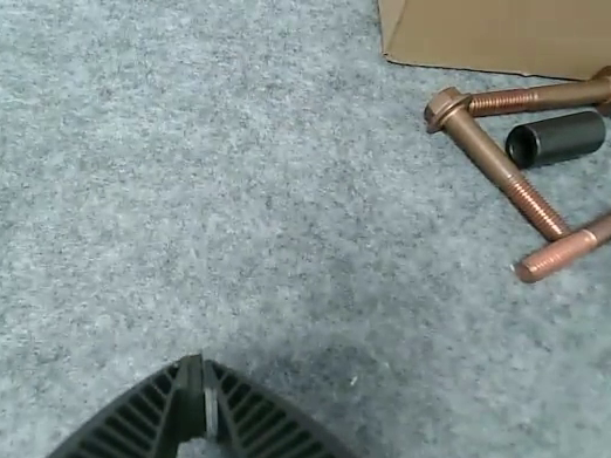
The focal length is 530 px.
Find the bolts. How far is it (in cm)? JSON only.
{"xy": [500, 164], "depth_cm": 21.1}
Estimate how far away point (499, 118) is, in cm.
23.4
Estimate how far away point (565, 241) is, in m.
0.198
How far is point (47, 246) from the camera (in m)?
0.190
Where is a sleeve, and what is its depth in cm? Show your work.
Location: (555, 137)
Edges: (550, 119), (560, 162)
Size in pixels = √((560 − 550)² + (162 − 119)²) = 44 px
Actual size ≈ 1.8 cm
Distance = focal length × actual size / size in pixels = 530 × 1.8 / 44 = 21.7 cm
